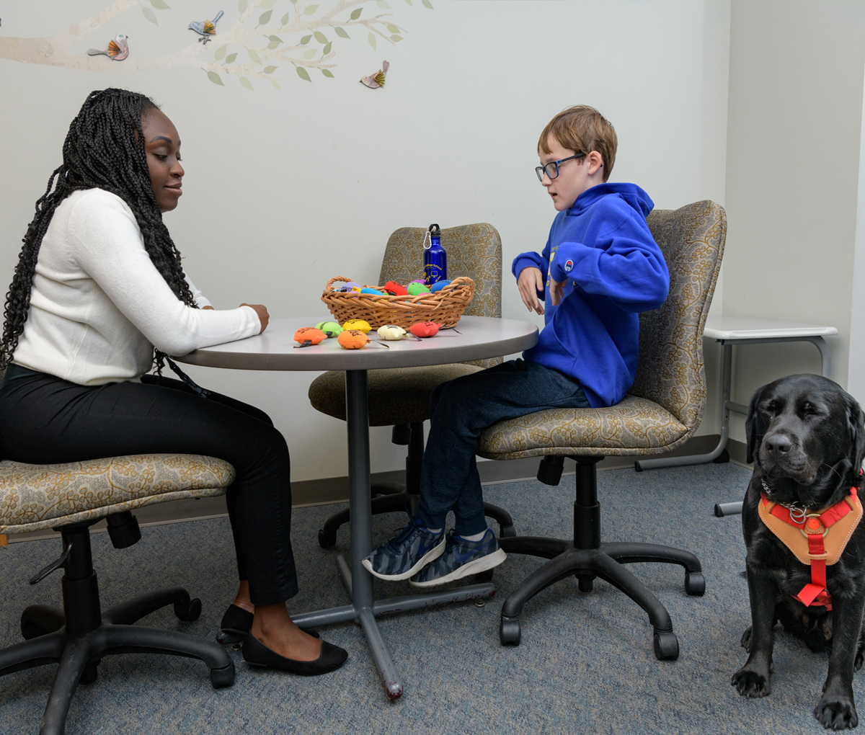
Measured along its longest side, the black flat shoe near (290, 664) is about 0.23 m.
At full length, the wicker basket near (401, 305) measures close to 0.33 m.
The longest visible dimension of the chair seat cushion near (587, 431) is 0.47 m.
